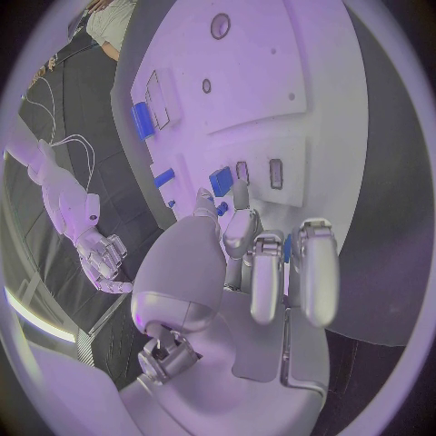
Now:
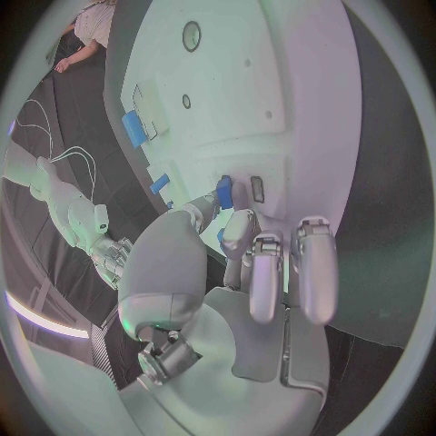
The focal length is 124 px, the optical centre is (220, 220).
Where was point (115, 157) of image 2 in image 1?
[116, 159]
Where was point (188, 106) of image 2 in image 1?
[208, 91]
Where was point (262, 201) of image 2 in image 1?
[279, 187]
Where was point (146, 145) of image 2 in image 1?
[152, 140]
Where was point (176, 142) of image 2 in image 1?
[188, 131]
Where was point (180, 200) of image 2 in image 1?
[183, 198]
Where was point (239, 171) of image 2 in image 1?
[257, 155]
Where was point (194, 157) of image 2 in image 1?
[207, 146]
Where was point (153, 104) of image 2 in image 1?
[168, 91]
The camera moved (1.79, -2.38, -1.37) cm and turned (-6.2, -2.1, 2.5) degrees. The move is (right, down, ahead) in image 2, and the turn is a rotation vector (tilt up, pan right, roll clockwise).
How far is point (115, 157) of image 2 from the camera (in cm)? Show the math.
Match in image 1: (116, 159)
Lens distortion: too large to triangulate
Depth ≈ 67.7 cm
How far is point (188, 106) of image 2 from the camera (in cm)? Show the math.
Match in image 1: (208, 91)
Lens distortion: too large to triangulate
Depth ≈ 10.2 cm
